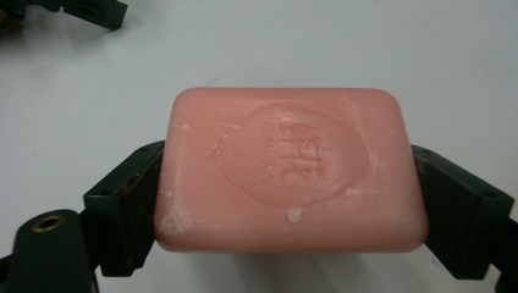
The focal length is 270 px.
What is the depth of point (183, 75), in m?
0.189
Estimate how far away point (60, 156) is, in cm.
16.2
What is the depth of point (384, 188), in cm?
7.4
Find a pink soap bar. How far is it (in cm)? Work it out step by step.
Position in the image: (288, 177)
Edges: (163, 169), (414, 169)
Apparent span = 414 - 163 = 251 px
True span ≈ 7.4 cm
Depth = focal length · true span / apparent span = 270 · 7.4 / 251 = 8.0 cm
